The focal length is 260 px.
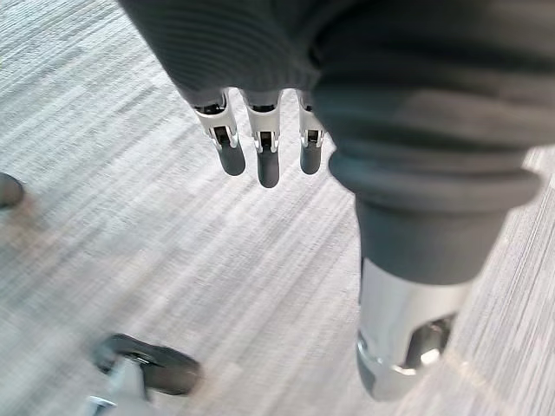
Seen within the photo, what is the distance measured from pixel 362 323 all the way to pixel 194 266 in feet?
1.627

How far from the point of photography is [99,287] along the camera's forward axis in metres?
0.471

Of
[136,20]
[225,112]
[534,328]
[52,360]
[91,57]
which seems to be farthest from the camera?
[534,328]

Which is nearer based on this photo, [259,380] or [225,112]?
[225,112]

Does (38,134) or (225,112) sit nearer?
(225,112)

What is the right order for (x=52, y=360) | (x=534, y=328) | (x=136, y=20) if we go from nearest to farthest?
(x=136, y=20), (x=52, y=360), (x=534, y=328)

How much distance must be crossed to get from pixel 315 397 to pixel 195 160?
1.866 feet

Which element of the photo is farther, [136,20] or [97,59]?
[97,59]

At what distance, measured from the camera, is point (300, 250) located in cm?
59.9

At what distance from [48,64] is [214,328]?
604 mm

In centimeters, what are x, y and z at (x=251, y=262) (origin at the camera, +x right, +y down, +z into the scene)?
(-6.8, 10.1, 55.6)

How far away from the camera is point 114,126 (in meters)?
0.521

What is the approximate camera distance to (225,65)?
0.062 meters

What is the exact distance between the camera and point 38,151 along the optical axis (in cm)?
47.7

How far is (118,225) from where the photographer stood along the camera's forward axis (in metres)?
0.495

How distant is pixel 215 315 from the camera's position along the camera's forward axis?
0.519 meters

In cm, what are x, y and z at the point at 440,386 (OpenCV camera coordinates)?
(42.6, 46.9, 70.9)

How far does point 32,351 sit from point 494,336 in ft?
3.838

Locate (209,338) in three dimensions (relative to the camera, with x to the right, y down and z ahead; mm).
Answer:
(-145, 242, 511)

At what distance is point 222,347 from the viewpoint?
0.515 metres

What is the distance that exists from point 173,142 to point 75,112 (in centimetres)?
18.1

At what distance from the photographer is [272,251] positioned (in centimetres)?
57.4

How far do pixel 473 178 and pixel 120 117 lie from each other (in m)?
0.631
